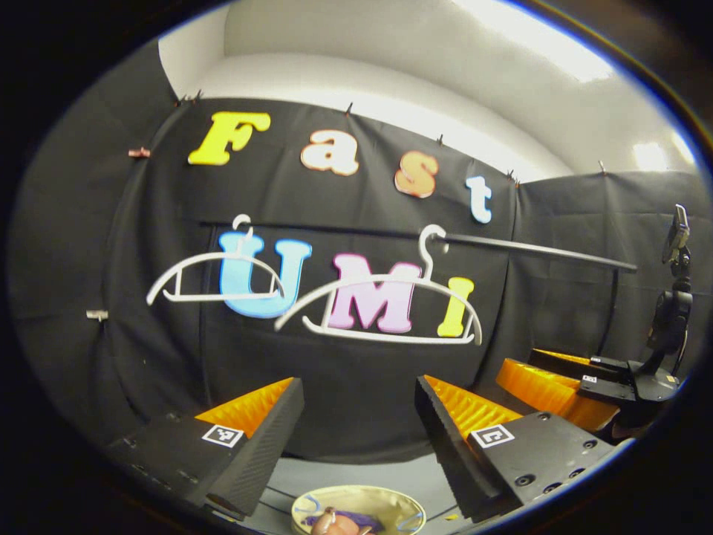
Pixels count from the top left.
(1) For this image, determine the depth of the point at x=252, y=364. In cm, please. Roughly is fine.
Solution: 68 cm
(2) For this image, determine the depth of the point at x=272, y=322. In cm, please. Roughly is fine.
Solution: 71 cm
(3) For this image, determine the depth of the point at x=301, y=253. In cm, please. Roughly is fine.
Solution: 71 cm
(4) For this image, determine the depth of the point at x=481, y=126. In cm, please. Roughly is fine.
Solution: 103 cm
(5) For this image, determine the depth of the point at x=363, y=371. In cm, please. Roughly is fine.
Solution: 78 cm
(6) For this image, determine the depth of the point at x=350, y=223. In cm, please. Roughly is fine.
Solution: 74 cm
